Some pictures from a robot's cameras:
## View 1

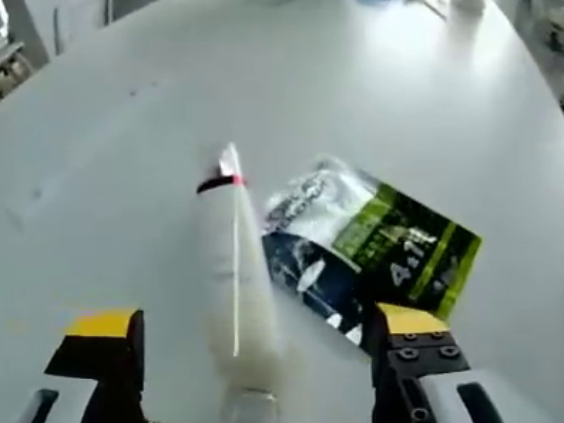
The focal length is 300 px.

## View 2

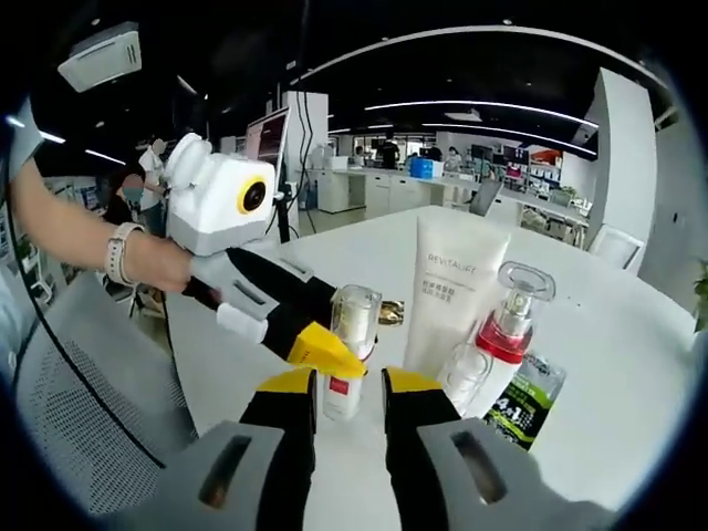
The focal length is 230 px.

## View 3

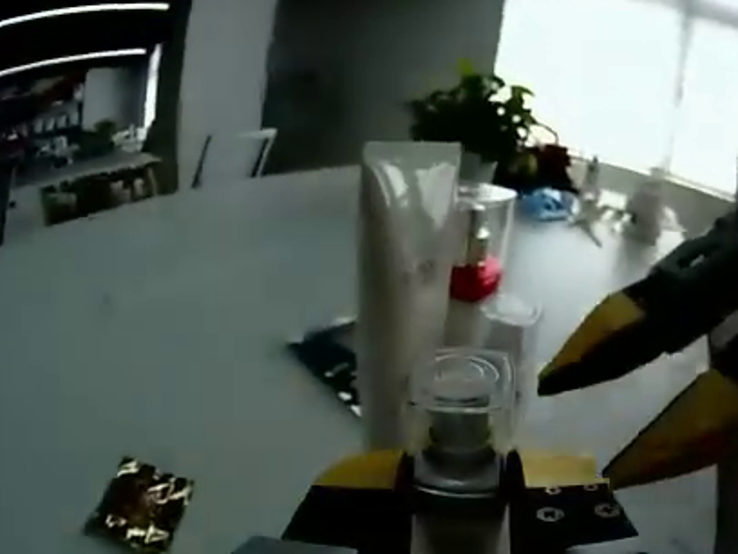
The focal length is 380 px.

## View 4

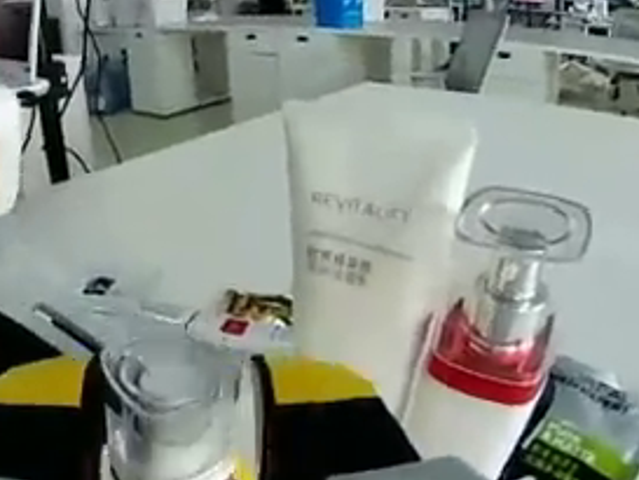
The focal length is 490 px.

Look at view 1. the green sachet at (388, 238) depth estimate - 21 centimetres
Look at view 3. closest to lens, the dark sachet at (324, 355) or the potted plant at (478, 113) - the dark sachet
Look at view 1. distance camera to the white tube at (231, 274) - 17 centimetres
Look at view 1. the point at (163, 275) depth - 21 centimetres
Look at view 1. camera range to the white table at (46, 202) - 26 centimetres
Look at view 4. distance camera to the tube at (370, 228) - 15 centimetres
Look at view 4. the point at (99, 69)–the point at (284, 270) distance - 381 centimetres
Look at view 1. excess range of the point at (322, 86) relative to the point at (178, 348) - 16 centimetres
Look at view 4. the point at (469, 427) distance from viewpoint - 14 centimetres
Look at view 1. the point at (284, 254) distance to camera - 21 centimetres
